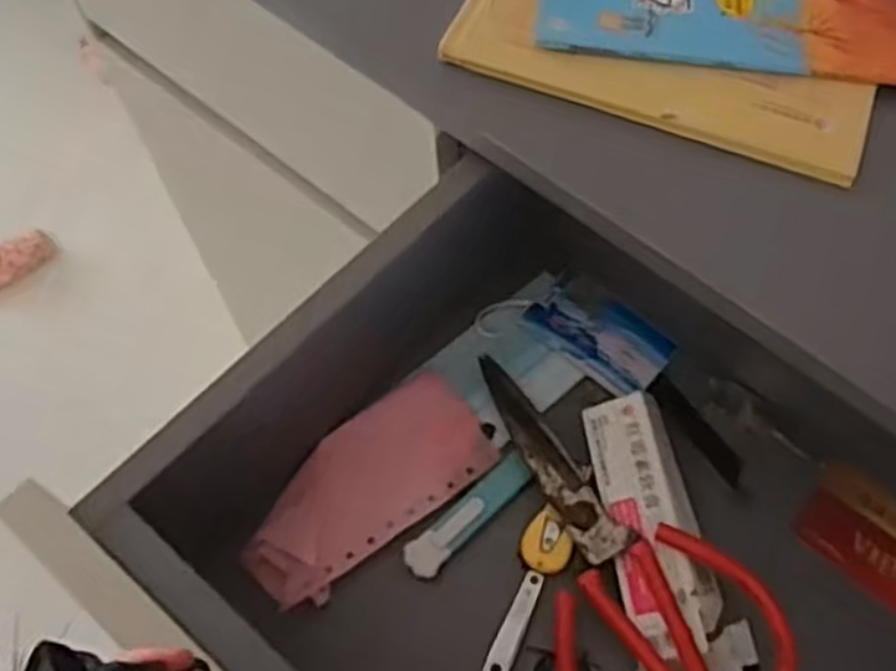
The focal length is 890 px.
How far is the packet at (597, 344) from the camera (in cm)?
53.0
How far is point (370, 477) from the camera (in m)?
0.47
